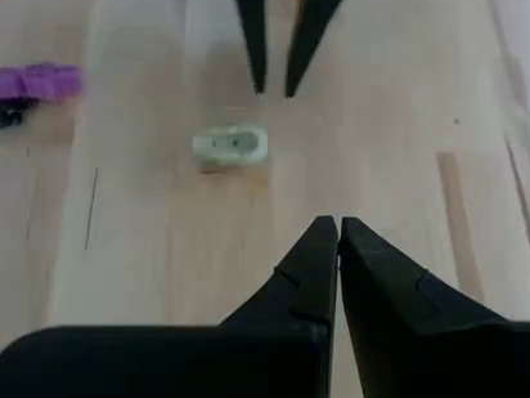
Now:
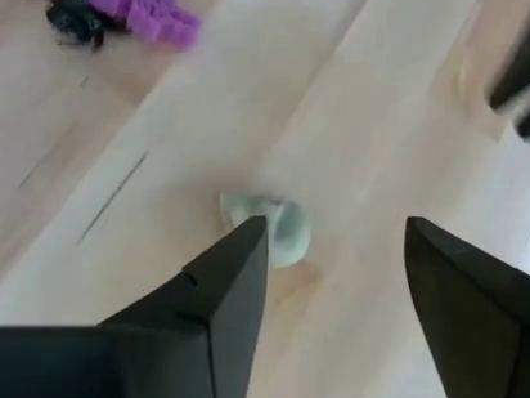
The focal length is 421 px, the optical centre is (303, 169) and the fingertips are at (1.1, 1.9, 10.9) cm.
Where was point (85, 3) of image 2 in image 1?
out of view
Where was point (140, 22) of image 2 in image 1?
[37, 88]
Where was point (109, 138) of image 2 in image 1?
[65, 175]
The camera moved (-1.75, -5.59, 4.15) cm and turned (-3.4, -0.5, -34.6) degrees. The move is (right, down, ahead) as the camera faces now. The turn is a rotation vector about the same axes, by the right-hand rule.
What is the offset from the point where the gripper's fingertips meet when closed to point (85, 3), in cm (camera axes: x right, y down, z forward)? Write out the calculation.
Same point in image 1: out of view, so can't triangulate
Estimated depth ≈ 13.5 cm
Right of the camera = (x - centre x) * depth / focal length = (85 - 303) * 13.5 / 421 = -7.0 cm
Down from the camera = (y - centre y) * depth / focal length = (3 - 169) * 13.5 / 421 = -5.3 cm
From the fingertips = (right, down, depth) - fingertips = (-7.0, -5.3, 13.5) - (1.1, 1.9, 10.9) = (-8.1, -7.2, 2.6) cm
Between the fingers? no
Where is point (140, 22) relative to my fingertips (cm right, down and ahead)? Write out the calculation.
Same point in image 1: (37, 88)
Lens distortion: small
Corrected for the turn = (37, 88) rotated by (3.4, 0.5, 34.6) degrees = (138, -76)
Parallax in y = -76 - 22 = -98 px
Pixels from centre = -76 - 169 = -245 px
Depth = (focal length * move down - pixels from centre * move ahead) / parallax = (421 * (-5.59) - (-245) * 4.15) / (-98) = (-2353.39 - (-1016.75)) / (-98) = -1336.64 / (-98) = 13.6 cm
Right of the camera = (x - centre x) * depth / focal length = (140 - 303) * 13.6 / 421 = -5.3 cm
Down from the camera = (y - centre y) * depth / focal length = (22 - 169) * 13.6 / 421 = -4.7 cm
From the fingertips = (right, down, depth) - fingertips = (-5.3, -4.7, 13.6) - (1.1, 1.9, 10.9) = (-6.4, -6.6, 2.7) cm
Between the fingers? no
